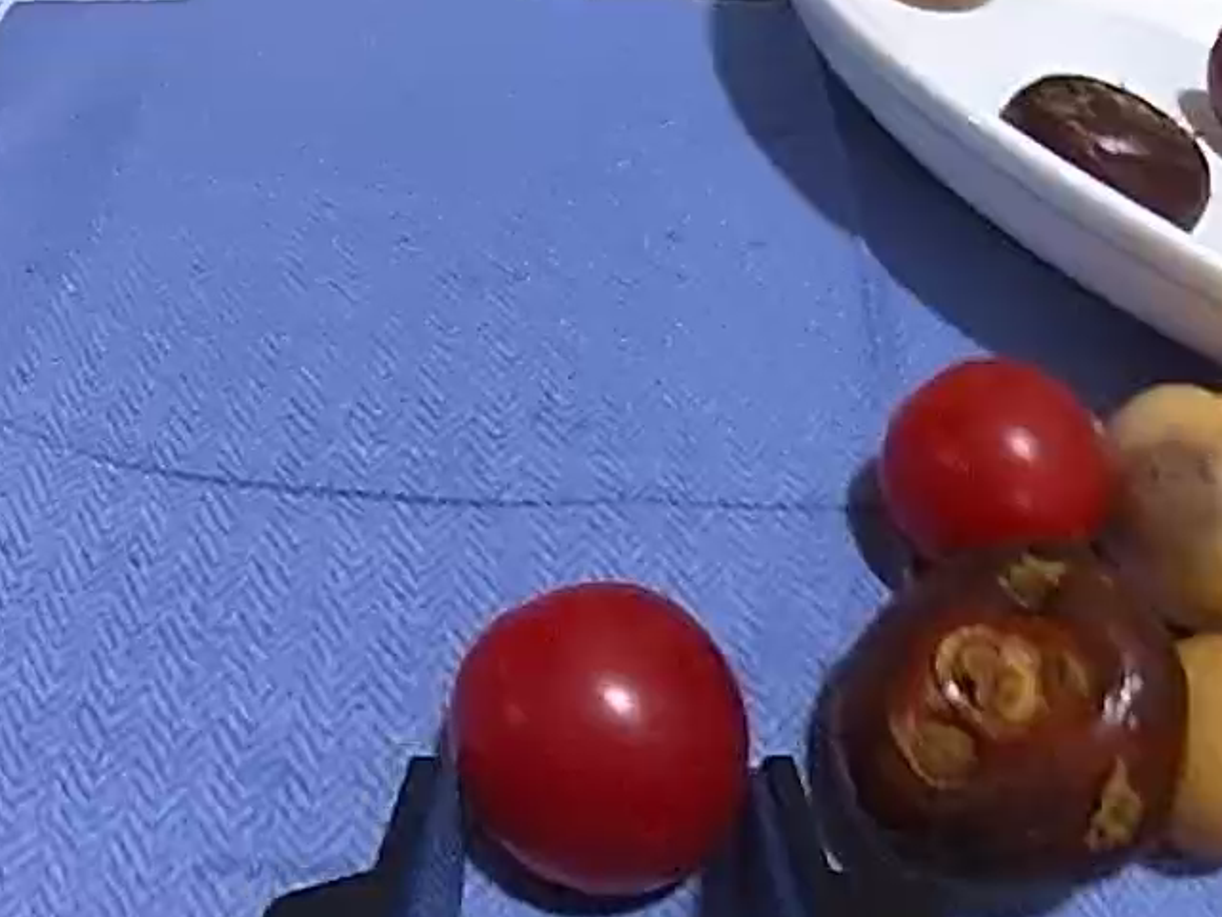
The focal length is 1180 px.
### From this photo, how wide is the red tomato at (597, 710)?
Approximately 30 mm.

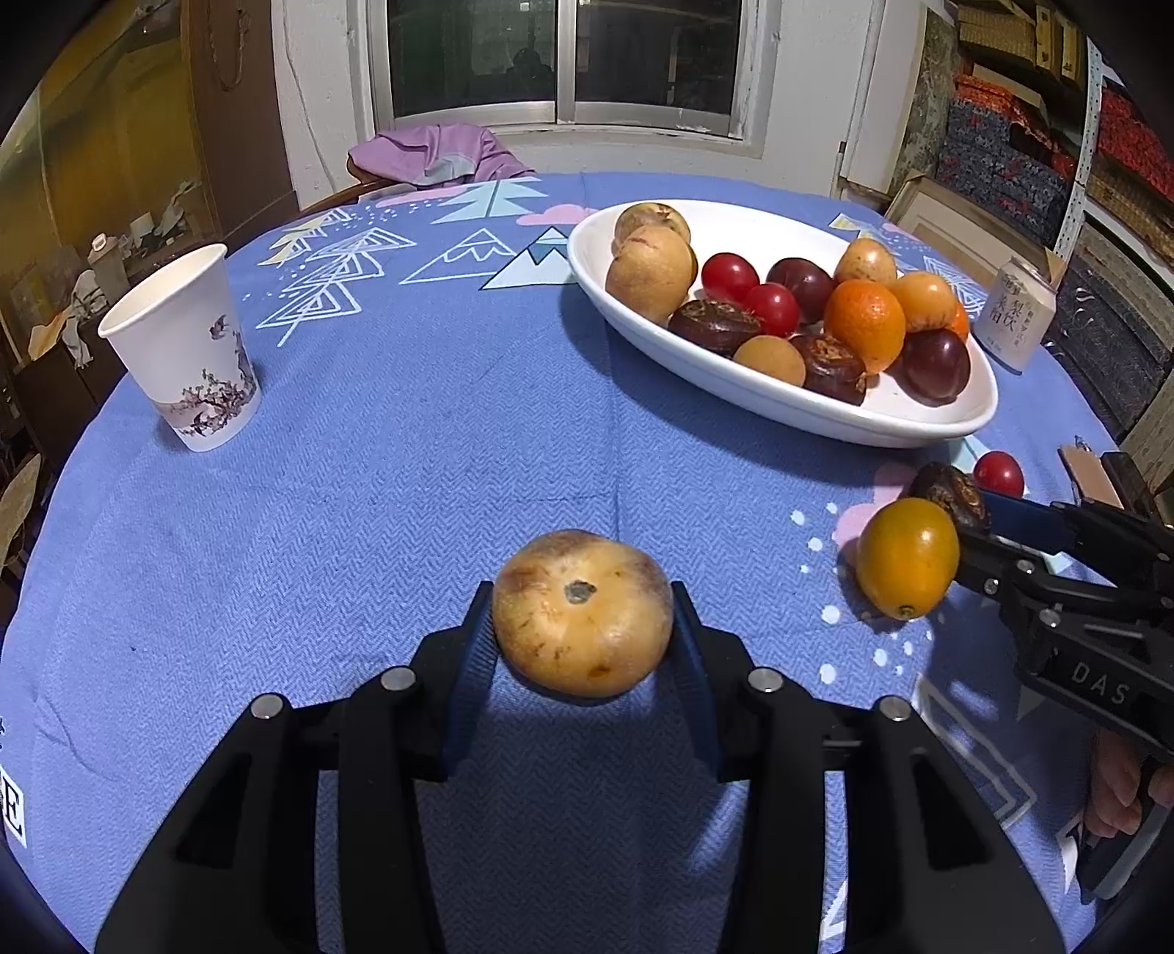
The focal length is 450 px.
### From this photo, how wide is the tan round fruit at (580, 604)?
Approximately 43 mm.

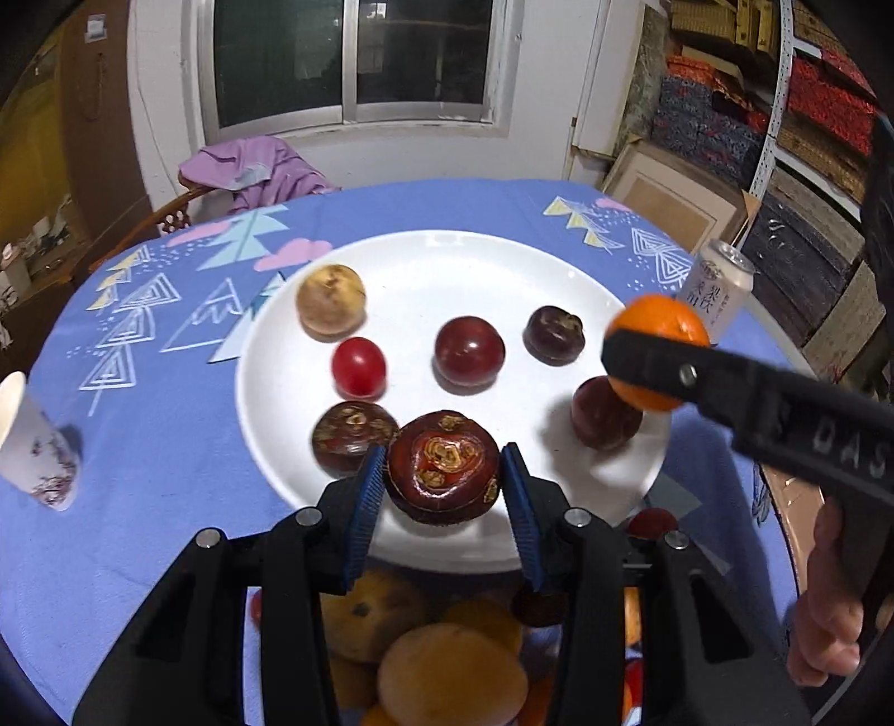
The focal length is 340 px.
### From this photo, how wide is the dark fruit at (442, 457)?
Approximately 36 mm.

